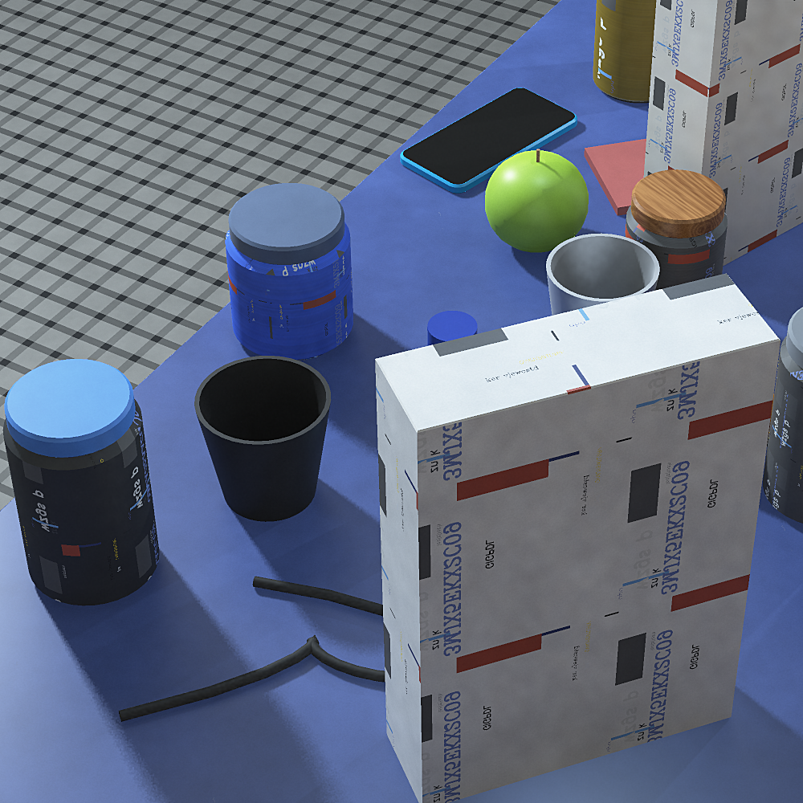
What depth would a depth sensor at the camera report for the cup at pixel 265,414? (in metres) Number only.
Answer: 1.35
Is it the case that the jar at pixel 81,482 is closer to the camera than point 542,177?
Answer: Yes.
From the viewpoint of this shot, is the phone at pixel 487,139 under 3 m away?
Answer: Yes.
Depth estimate for point 469,567, please. (in metres) Number only.
Answer: 1.04
How far is point 779,323 beyond point 330,715 as seen from the camera? (in metres) Number only.
Answer: 0.27
Depth to point 719,20, please. (in metres) Number only.
Answer: 1.37
quick q: point 637,666 under 1.8 m from the cam?
Answer: Yes.
How far off is point 542,177 from the jar at pixel 81,482? (in metres) Number only.
Answer: 0.46
